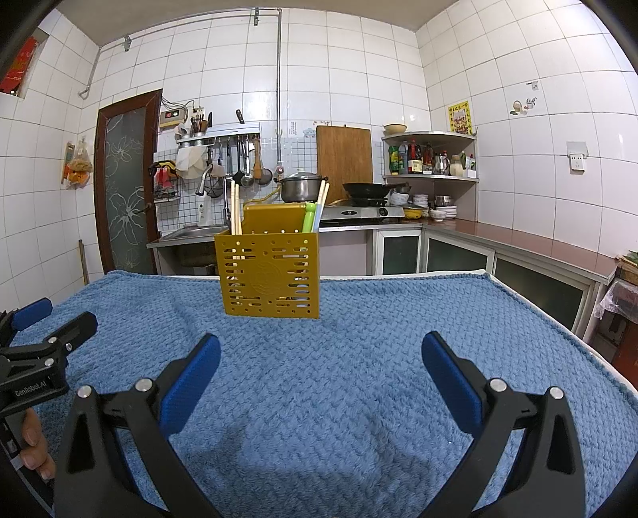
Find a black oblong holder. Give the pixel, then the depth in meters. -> No black oblong holder in view, so I can't say.
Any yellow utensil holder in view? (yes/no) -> Yes.
